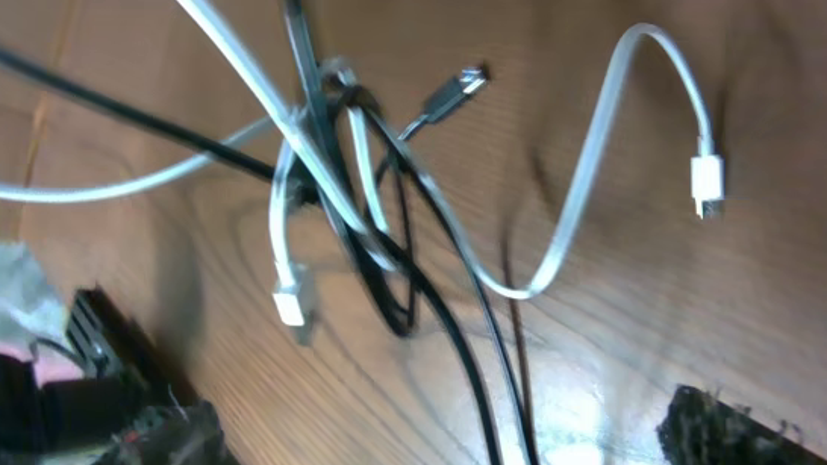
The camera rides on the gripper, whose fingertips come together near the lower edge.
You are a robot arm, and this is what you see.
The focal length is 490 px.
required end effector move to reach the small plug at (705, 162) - right: 4.3 in, up: 1.0 in, forward: 4.9 in
